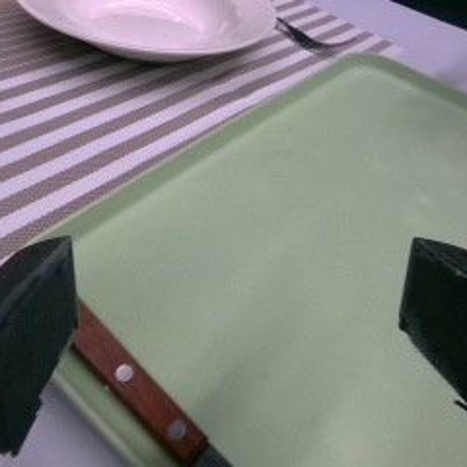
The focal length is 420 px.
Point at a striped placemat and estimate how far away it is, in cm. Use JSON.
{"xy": [8, 121], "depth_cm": 25.9}
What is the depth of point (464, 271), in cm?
7.9
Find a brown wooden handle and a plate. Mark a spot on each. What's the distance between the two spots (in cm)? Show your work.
Brown wooden handle: at (178, 432), depth: about 14.3 cm
Plate: at (143, 30), depth: about 35.8 cm
Difference in the image plane: about 24.5 cm
Depth difference = 35.8 - 14.3 = 21.5 cm
Total distance = sqrt(difference in the image plane^2 + depth difference^2) = sqrt(24.5^2 + 21.5^2) = 32.6 cm
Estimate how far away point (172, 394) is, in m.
0.16
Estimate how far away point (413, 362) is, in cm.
18.4
